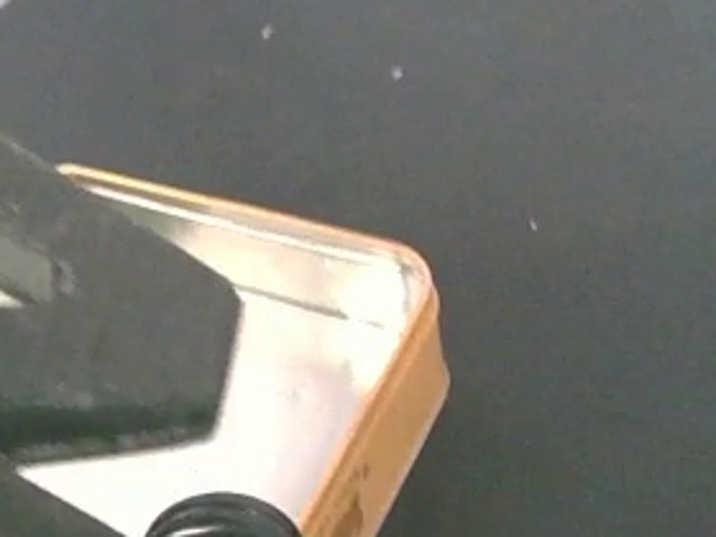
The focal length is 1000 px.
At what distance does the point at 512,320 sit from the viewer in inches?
15.16

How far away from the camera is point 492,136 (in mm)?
454

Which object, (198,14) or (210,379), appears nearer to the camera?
(210,379)

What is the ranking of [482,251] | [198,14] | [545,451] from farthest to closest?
1. [198,14]
2. [482,251]
3. [545,451]

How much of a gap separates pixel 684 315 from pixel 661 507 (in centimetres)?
7.8

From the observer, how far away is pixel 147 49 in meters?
0.549

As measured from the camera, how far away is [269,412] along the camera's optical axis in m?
0.369

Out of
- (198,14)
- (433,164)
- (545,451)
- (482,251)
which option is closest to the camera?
(545,451)

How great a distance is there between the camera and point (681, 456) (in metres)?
0.338

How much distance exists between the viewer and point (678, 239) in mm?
399

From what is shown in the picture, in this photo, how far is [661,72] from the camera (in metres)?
0.465

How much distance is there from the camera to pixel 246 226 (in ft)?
1.233

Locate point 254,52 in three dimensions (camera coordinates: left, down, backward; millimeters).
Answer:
(55, -113, -530)

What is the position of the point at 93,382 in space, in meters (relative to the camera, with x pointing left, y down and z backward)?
(0.023, 0.010, -0.086)

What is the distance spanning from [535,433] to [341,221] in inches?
5.16

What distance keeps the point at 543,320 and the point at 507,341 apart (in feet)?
0.051

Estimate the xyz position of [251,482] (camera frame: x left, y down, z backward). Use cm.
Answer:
(3.8, 7.5, -35.0)

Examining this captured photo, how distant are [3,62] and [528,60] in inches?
11.68

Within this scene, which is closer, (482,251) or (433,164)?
(482,251)

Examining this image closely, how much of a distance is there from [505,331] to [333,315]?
0.064m

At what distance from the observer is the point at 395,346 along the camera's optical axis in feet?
1.038

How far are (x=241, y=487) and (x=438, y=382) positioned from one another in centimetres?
7.8

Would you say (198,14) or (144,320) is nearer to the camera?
(144,320)
